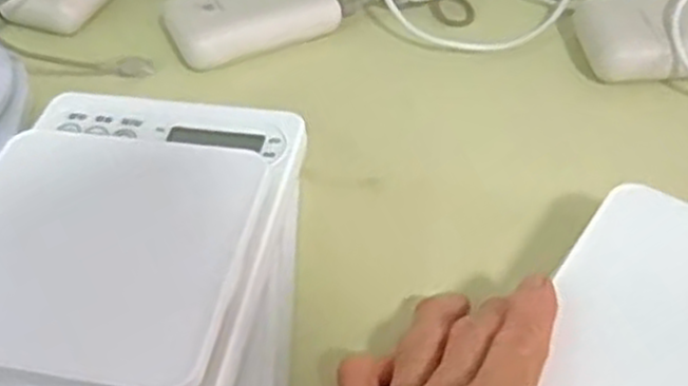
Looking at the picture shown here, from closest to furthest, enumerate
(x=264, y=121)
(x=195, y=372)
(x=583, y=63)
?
1. (x=195, y=372)
2. (x=264, y=121)
3. (x=583, y=63)

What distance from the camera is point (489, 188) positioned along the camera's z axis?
452mm

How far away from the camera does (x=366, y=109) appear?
1.605ft

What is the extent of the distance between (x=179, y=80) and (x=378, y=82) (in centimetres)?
12.0

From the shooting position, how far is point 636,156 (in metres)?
0.458

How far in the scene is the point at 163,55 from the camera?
524mm

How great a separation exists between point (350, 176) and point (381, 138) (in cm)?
3.3

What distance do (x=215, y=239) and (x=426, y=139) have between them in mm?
176

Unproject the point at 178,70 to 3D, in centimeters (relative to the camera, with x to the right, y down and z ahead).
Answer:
(-10.2, -7.6, 51.4)

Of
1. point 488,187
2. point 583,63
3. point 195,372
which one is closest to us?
point 195,372

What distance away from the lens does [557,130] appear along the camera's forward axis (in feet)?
1.563

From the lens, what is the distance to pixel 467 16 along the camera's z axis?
0.551 meters

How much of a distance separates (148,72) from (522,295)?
0.914 feet

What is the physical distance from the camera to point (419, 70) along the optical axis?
0.514 meters

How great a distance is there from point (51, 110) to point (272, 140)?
12.0cm

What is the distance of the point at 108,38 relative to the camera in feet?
1.791

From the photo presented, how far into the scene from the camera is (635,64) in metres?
0.496

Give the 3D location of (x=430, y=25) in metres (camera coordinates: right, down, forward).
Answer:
(0.054, -0.107, 0.543)

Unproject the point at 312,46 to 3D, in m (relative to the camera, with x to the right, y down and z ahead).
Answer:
(-0.020, -0.092, 0.527)

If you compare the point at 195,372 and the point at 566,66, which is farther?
the point at 566,66

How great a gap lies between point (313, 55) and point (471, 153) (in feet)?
0.394

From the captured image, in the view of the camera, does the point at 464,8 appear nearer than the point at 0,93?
No
